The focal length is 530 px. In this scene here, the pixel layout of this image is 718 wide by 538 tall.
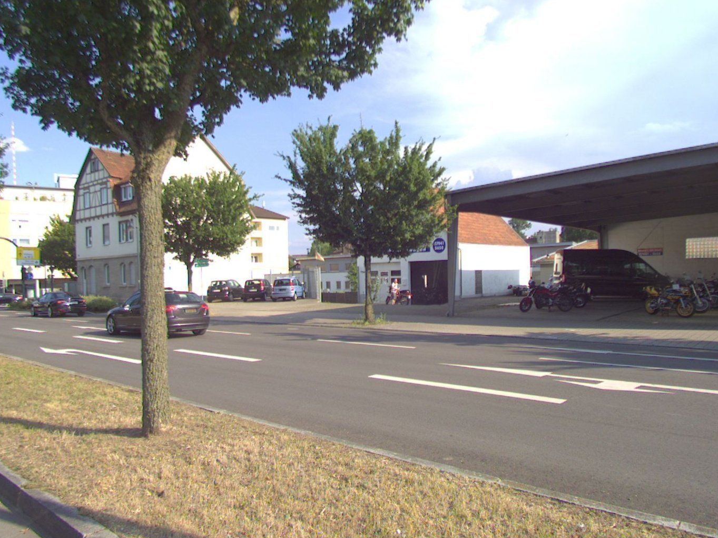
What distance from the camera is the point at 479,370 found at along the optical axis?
29.1ft

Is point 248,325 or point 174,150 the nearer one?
point 174,150

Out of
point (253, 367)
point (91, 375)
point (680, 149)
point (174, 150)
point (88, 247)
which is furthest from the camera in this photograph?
point (88, 247)

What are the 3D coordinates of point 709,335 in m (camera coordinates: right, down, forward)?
(8.83, 1.63, 13.35)

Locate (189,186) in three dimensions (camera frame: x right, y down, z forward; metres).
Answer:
(-8.24, -3.91, 25.57)

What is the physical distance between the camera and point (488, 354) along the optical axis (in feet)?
35.7

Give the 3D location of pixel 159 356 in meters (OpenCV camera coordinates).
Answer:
(-4.40, 1.87, 11.50)

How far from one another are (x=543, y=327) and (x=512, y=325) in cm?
118

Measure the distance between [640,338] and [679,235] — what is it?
78.1 ft

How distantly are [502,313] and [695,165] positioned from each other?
28.4 ft

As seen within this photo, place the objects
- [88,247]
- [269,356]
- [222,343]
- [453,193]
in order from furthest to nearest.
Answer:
1. [88,247]
2. [453,193]
3. [222,343]
4. [269,356]

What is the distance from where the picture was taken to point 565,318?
742 inches

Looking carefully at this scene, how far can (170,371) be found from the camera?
30.4ft

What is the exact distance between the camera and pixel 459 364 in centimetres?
968

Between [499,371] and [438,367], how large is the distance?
1117 millimetres

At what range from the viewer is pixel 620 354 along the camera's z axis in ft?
35.5

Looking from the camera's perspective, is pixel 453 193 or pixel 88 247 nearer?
pixel 453 193

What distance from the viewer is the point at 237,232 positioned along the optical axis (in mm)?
25723

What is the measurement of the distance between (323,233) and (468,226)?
18.6 m

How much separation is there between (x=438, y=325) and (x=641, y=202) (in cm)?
1229

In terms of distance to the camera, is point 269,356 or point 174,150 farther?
point 269,356

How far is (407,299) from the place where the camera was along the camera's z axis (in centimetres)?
3248

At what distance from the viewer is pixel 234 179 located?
2650cm
